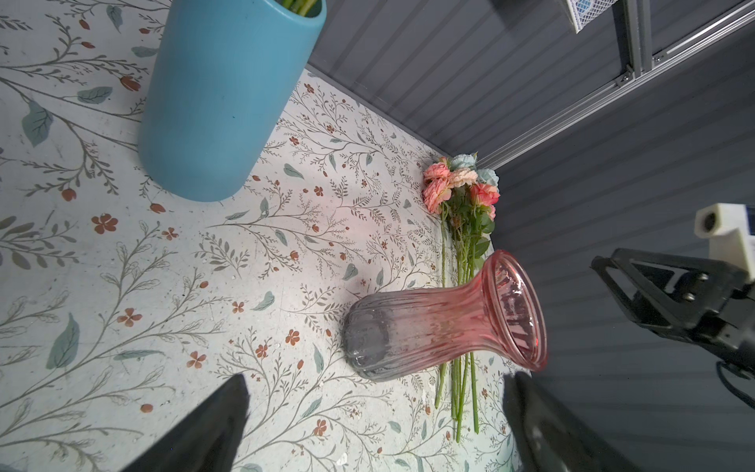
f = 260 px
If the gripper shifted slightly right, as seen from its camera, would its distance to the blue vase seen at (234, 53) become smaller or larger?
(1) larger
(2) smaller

1

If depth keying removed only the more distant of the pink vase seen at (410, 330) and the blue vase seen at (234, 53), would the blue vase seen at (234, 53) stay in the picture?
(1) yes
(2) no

1

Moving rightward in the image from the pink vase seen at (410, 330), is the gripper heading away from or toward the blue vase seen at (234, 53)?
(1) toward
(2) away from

2

